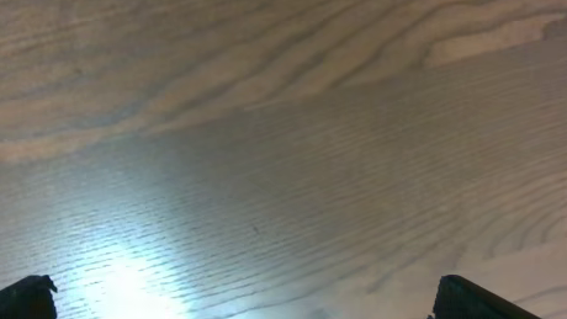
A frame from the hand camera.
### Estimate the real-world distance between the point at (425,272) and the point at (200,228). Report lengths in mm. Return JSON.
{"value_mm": 203}

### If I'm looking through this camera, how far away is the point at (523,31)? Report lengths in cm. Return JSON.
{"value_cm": 33.8}

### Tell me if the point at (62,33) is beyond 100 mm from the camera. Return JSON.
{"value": true}

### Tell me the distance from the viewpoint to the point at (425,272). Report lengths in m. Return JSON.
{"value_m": 0.365}

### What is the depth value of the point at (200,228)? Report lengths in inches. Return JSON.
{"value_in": 12.3}

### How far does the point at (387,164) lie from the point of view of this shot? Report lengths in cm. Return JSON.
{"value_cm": 33.6}

